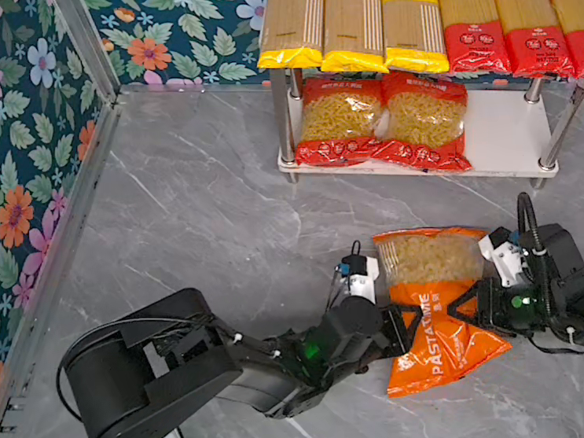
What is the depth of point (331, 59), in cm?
75.5
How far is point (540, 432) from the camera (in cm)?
81.3
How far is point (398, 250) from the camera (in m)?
0.948
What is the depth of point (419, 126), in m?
1.034
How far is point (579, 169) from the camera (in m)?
1.099
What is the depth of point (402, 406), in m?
0.837
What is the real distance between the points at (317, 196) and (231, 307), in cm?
24.8
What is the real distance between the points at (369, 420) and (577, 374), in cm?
31.8
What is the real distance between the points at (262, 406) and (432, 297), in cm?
33.7
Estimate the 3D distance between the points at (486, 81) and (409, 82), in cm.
28.2
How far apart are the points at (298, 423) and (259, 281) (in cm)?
23.2
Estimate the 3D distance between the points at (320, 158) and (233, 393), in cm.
47.9
